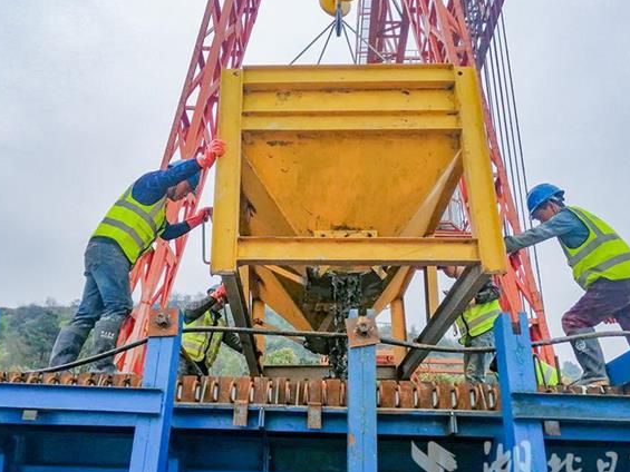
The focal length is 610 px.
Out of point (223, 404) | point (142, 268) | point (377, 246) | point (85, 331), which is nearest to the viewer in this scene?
point (223, 404)

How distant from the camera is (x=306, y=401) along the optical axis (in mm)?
3181

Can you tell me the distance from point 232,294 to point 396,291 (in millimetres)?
2152

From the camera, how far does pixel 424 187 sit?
14.1 feet

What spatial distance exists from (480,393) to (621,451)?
0.84 metres

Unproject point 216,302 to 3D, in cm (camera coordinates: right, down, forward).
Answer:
(-97, 66, 604)

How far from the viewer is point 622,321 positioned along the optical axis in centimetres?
437

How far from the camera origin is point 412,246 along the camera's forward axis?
363 cm

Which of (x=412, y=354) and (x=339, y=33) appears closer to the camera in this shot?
(x=412, y=354)

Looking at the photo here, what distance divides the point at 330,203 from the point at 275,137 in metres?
0.67

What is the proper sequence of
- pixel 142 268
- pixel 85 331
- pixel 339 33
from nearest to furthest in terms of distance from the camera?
1. pixel 85 331
2. pixel 142 268
3. pixel 339 33

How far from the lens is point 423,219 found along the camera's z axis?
4542 mm

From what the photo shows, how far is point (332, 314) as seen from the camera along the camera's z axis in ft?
16.9

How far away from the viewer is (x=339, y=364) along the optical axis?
4554 millimetres

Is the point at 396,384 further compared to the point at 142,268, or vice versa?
the point at 142,268

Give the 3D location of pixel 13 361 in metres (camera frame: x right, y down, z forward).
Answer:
(-17.21, 7.17, 35.09)

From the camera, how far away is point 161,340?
2904 mm

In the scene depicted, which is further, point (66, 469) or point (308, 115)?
point (308, 115)

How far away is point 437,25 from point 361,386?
752 cm

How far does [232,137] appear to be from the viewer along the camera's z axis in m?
3.86

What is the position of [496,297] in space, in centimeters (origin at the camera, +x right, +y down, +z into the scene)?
(180, 61, 598)

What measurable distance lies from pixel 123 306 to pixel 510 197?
5.63 meters

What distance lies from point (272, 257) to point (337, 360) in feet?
4.37
